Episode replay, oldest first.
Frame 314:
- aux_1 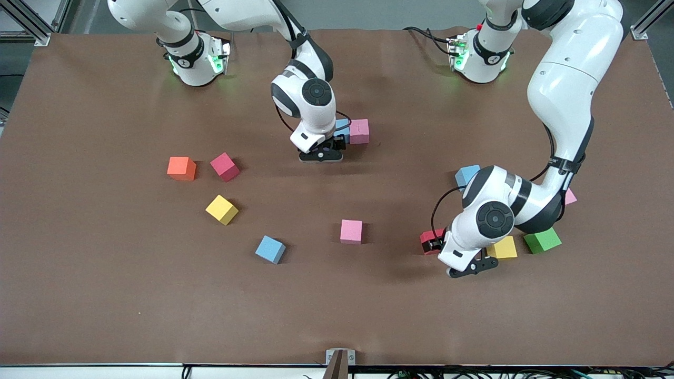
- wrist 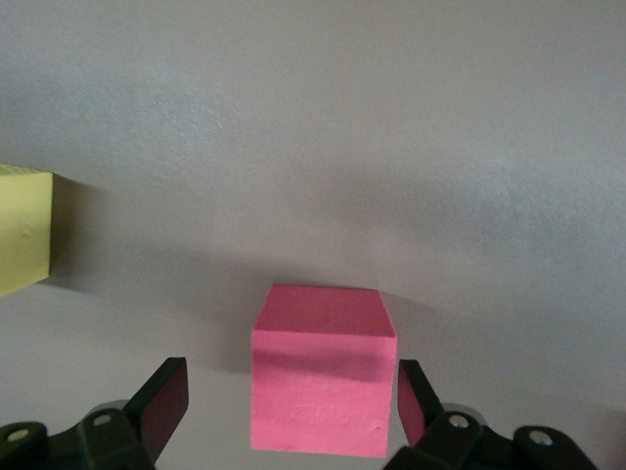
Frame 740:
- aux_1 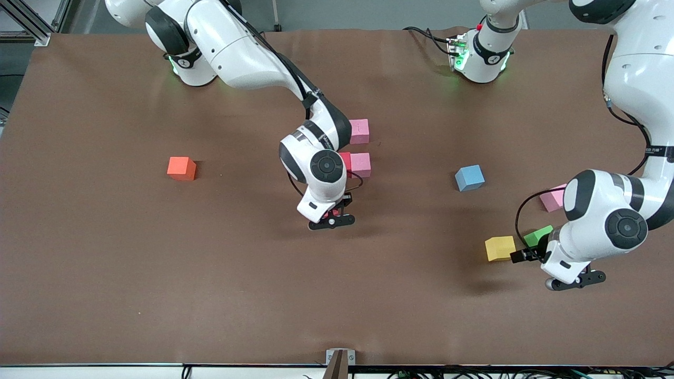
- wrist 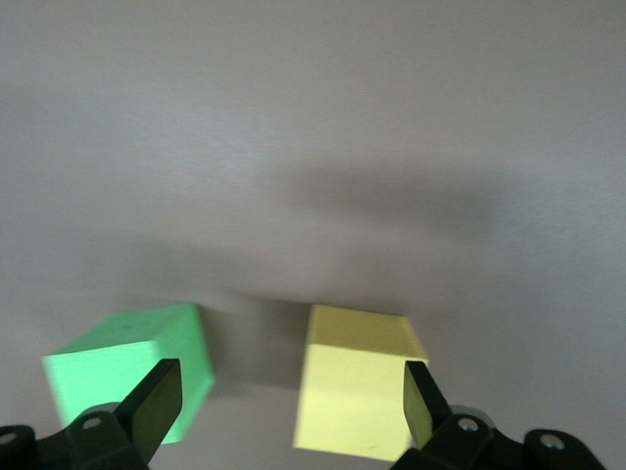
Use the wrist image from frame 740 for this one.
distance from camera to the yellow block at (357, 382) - 198 millimeters
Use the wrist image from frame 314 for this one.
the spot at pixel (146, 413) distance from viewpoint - 117 millimeters
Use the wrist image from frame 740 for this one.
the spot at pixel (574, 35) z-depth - 220 millimeters
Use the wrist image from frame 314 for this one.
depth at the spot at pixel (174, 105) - 199 millimeters
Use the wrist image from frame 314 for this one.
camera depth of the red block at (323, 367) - 163 millimeters
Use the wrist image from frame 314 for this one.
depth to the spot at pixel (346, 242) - 211 millimeters
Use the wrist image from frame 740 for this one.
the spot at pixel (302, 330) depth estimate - 258 millimeters
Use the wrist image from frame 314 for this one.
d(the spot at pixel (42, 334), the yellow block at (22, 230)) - 74 millimeters
